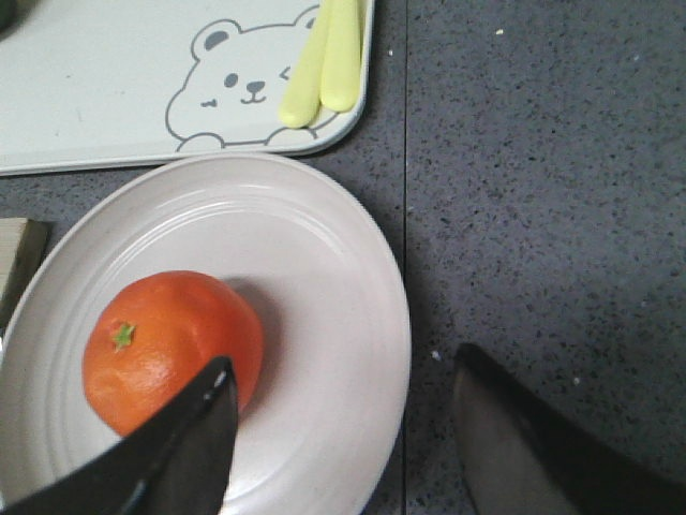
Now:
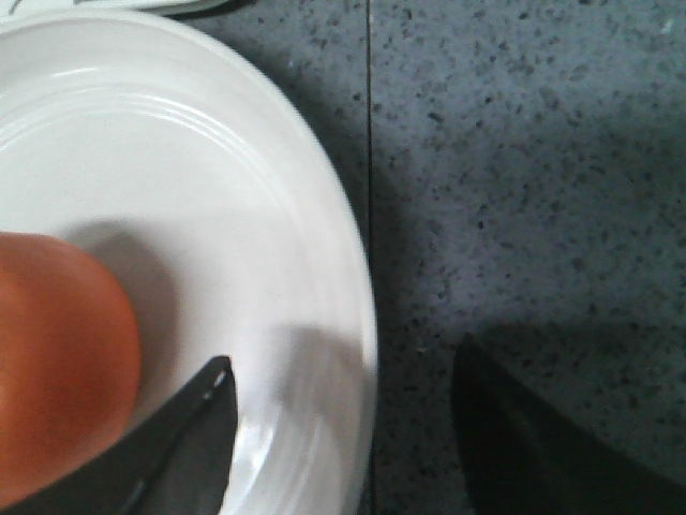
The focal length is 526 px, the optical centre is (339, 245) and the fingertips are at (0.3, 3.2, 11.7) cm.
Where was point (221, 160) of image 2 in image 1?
[314, 241]
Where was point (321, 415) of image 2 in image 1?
[375, 390]
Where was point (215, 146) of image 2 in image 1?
[311, 233]
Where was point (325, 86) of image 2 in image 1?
[378, 200]
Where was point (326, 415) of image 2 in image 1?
[378, 390]
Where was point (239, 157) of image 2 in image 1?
[326, 240]
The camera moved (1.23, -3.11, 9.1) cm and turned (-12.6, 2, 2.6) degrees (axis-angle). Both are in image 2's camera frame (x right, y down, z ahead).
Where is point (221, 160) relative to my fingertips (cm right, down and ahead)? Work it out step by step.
Match in image 1: (314, 241)
Lens distortion: small
Corrected for the turn = (314, 241) rotated by (12.6, -2, -2.6) degrees = (292, 125)
Shift in x = 292 - 221 = 71 px
Pixels from centre = 292 - 339 = -47 px
Depth = (focal length * move right - pixels from centre * move ahead) / shift = (526 * 1.23 - (-47) * 9.1) / 71 = (646.98 - (-427.7)) / 71 = 1074.68 / 71 = 15.1 cm
Right of the camera = (x - centre x) * depth / focal length = (221 - 339) * 15.1 / 526 = -3.4 cm
Down from the camera = (y - centre y) * depth / focal length = (160 - 245) * 15.1 / 526 = -2.4 cm
From the fingertips = (right, down, depth) - fingertips = (-3.4, -2.4, 15.1) - (0.3, 3.2, 11.7) = (-3.7, -5.6, 3.4) cm
Between the fingers? no
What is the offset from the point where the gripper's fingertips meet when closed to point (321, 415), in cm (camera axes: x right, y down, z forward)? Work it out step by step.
Match in image 1: (375, 390)
Lens distortion: small
Corrected for the turn = (375, 390) rotated by (12.6, -2, -2.6) degrees = (359, 269)
Shift in y = 269 - 415 = -146 px
Pixels from centre = 269 - 245 = 24 px
Depth = (focal length * move down - pixels from centre * move ahead) / shift = (526 * (-3.11) - 24 * 9.1) / (-146) = (-1635.86 - 218.4) / (-146) = -1854.26 / (-146) = 12.7 cm
Right of the camera = (x - centre x) * depth / focal length = (321 - 339) * 12.7 / 526 = -0.4 cm
Down from the camera = (y - centre y) * depth / focal length = (415 - 245) * 12.7 / 526 = 4.1 cm
From the fingertips = (right, down, depth) - fingertips = (-0.4, 4.1, 12.7) - (0.3, 3.2, 11.7) = (-0.7, 0.9, 1.0) cm
Between the fingers? maybe
